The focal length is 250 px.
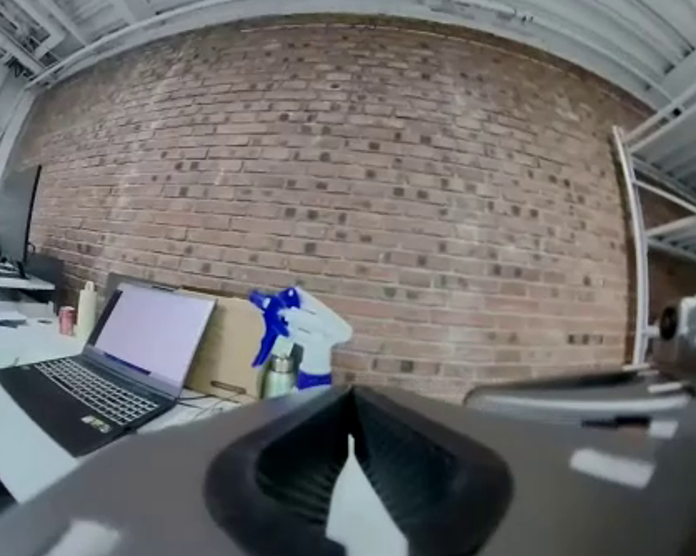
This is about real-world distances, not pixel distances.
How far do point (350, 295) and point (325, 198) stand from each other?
32.6 cm

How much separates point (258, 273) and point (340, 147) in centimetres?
51.9

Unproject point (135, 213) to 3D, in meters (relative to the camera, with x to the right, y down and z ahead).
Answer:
(-0.852, -0.247, 0.804)

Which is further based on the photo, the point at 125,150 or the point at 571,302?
the point at 125,150

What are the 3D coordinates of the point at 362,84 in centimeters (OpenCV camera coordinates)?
(6.1, -77.0, 83.8)

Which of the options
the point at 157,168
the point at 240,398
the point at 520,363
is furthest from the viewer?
the point at 157,168

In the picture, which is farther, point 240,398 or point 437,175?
point 437,175

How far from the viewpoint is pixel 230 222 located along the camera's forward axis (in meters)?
0.793

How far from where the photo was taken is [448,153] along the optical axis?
2.655 ft

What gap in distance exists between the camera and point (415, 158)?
808mm

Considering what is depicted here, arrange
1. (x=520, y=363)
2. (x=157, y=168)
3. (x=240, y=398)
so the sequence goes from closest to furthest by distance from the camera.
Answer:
1. (x=240, y=398)
2. (x=520, y=363)
3. (x=157, y=168)

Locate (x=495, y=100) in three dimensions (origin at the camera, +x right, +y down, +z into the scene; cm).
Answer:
(63.0, -73.8, 83.1)

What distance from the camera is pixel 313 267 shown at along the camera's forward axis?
77.7 centimetres

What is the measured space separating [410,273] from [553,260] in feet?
1.832

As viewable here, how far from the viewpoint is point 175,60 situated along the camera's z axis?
87.2 cm

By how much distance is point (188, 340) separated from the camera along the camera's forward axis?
19.35 inches

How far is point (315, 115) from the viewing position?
82.6cm

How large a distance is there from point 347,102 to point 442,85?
16.16 inches

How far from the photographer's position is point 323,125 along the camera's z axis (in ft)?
2.697

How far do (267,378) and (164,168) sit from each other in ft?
3.004

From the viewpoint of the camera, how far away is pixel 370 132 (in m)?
0.818

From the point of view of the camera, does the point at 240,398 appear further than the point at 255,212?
No

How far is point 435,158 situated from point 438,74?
448 millimetres
